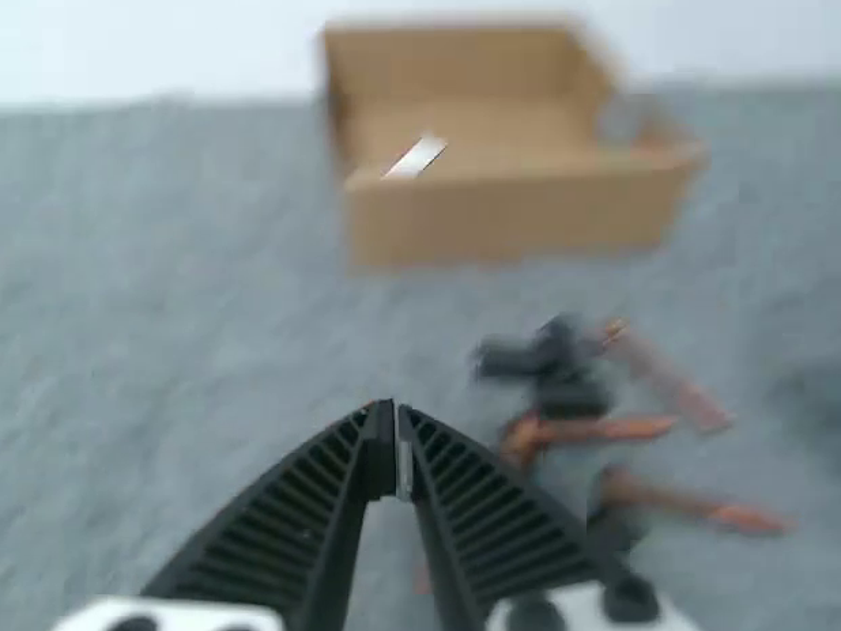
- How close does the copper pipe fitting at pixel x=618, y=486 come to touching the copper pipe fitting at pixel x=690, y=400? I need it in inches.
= 1.6
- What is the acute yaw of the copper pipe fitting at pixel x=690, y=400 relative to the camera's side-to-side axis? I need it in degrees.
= 54
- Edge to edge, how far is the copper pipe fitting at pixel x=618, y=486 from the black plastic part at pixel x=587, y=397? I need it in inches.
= 1.1
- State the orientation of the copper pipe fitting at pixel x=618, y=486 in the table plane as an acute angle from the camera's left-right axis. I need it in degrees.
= 16
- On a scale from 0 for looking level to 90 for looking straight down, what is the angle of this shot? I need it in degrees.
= 48
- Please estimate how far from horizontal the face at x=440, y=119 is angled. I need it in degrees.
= 2
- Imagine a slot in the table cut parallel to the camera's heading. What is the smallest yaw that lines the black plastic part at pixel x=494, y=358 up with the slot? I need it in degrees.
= 87
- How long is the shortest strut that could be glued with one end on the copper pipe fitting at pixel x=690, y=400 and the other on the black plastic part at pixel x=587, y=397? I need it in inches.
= 1.4
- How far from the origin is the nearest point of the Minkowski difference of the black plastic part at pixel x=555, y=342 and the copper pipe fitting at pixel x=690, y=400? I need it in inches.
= 0.9
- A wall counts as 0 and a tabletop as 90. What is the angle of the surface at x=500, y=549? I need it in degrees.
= 61
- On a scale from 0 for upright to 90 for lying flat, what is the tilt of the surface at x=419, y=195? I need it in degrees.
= 1
